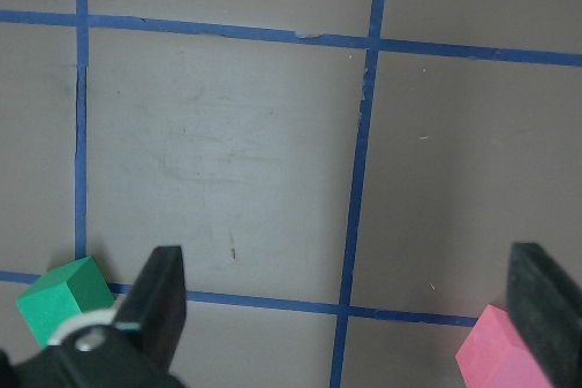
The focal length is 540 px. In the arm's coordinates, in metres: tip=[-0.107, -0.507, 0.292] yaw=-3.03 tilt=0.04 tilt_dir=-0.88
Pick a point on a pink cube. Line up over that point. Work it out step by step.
Pink cube: pixel (500, 373)
Spot straight below the gripper: (336, 111)
Gap right in the picture ≈ 0.122 m
Gap up in the picture ≈ -0.192 m
Picture right, in the arm's axes = (cos(yaw), sin(yaw)) = (cos(-3.03), sin(-3.03)) = (-0.994, -0.111)
Picture up, in the arm's axes = (-sin(yaw), cos(yaw)) = (0.111, -0.994)
Move = gap right × picture right + gap up × picture up = 0.122 × (-0.994, -0.111) + (-0.192) × (0.111, -0.994) = (-0.143, 0.177) m
New position = tip + move = (-0.107, -0.507) + (-0.143, 0.177) = (-0.250, -0.330) m
Length of the move = √((-0.143)² + 0.177²) = 0.228 m
Lined up before moving (within 0.02 m)? 0.228 ≥ 0.02, so no
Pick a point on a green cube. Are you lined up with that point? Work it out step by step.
Green cube: pixel (70, 290)
Spot straight below the gripper: (336, 111)
Gap right in the picture ≈ -0.209 m
Gap up in the picture ≈ -0.134 m
Picture right, in the arm's axes = (cos(yaw), sin(yaw)) = (cos(-3.03), sin(-3.03)) = (-0.994, -0.111)
Picture up, in the arm's axes = (-sin(yaw), cos(yaw)) = (0.111, -0.994)
Move = gap right × picture right + gap up × picture up = -0.209 × (-0.994, -0.111) + (-0.134) × (0.111, -0.994) = (0.193, 0.156) m
New position = tip + move = (-0.107, -0.507) + (0.193, 0.156) = (0.086, -0.351) m
Length of the move = √(0.193² + 0.156²) = 0.248 m
Lined up (within 0.02 m)? 0.248 ≥ 0.02, so no
